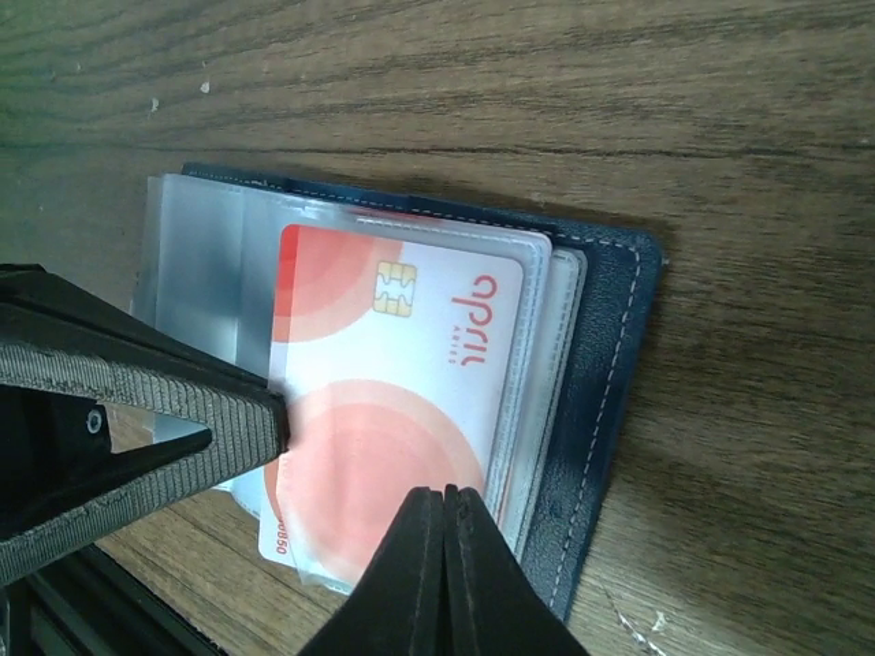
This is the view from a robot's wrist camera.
**What does the pale credit card measure lengthwise, in inches?**
3.3 inches

**How far from the camera would you say the card holder seen at (x=624, y=258) is, in inches?**
4.1 inches

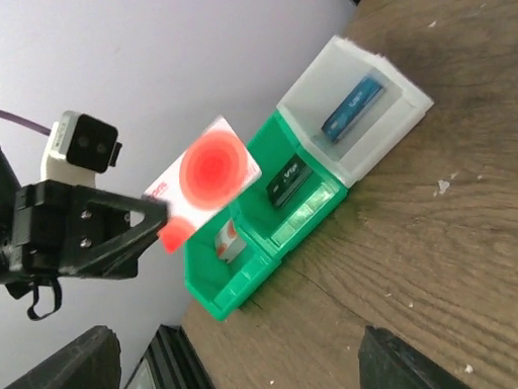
**How far from the camera would you say the white bin is, in inches?**
20.8 inches

